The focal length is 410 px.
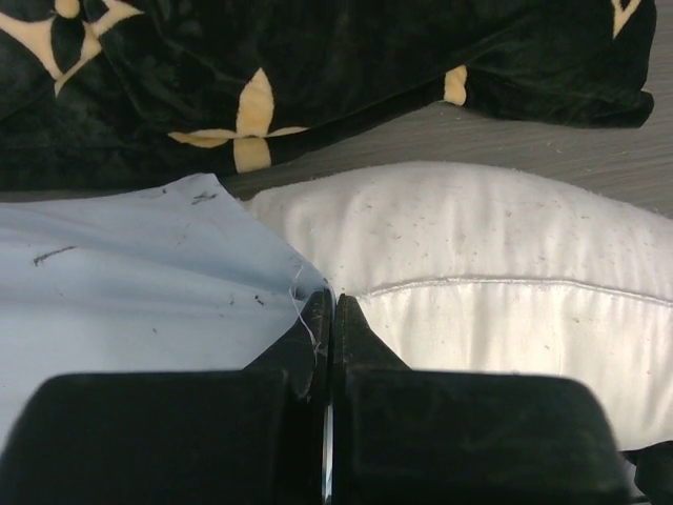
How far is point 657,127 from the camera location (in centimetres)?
53.9

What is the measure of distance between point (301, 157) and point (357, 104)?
0.260ft

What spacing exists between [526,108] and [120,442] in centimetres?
52.3

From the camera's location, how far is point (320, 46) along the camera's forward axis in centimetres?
38.6

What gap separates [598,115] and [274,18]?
1.304ft

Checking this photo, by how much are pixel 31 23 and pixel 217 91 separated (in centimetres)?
15.8

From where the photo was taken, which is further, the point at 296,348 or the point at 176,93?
the point at 176,93

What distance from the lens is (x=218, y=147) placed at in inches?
15.71

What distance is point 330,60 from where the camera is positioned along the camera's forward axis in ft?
1.29

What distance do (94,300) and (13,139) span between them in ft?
1.00

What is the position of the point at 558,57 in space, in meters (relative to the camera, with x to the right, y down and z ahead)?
(0.227, -0.201, 0.415)

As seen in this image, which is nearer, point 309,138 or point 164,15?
point 164,15

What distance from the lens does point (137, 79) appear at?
0.37m

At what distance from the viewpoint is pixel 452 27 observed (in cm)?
40.2

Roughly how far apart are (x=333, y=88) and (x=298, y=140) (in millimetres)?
61

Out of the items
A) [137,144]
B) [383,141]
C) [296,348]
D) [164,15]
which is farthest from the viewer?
[383,141]

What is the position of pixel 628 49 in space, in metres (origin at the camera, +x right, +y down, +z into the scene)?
(0.306, -0.214, 0.427)

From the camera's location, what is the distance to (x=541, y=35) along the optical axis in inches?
15.88

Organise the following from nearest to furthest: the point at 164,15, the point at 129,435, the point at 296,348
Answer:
the point at 129,435 → the point at 296,348 → the point at 164,15

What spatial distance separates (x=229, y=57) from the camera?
363 mm

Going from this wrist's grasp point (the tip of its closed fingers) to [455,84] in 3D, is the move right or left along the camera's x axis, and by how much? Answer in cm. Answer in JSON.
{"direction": "right", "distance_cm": 13.1}

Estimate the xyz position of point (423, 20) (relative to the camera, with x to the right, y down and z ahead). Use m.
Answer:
(0.085, -0.229, 0.399)

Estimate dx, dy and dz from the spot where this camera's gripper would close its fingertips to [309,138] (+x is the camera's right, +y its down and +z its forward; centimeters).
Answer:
(-2.5, -13.6, 27.3)

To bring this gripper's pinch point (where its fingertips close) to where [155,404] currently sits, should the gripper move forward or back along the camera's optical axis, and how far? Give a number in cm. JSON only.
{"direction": "back", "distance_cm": 11.7}

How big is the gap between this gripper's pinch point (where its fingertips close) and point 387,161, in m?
0.34

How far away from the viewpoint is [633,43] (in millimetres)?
426

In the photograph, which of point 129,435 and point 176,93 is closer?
point 129,435
